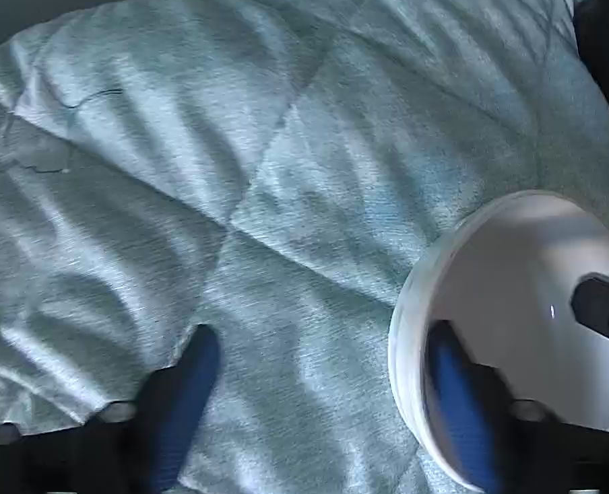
Where along the depth axis is the surface at (108, 50), counting from the camera (cm)? Number only.
12.4
From the surface at (387, 132), how far is the surface at (326, 195) (cm)? Number only.
3.2
What's the camera's distance to the surface at (25, 149) (cm)? Number only.
12.1
Distance of the surface at (25, 149) relative to the surface at (108, 50) (cm)? Number only.
4.7
How far into the scene is the surface at (326, 195), counting from the camera (cm)? Number only.
13.7
camera to the surface at (229, 168) distance pls
[cm] Number only.
13.2
Report the depth value at the surface at (102, 226). [cm] Number only.
12.7
Estimate depth: the surface at (13, 331). [cm] Number only.
11.8
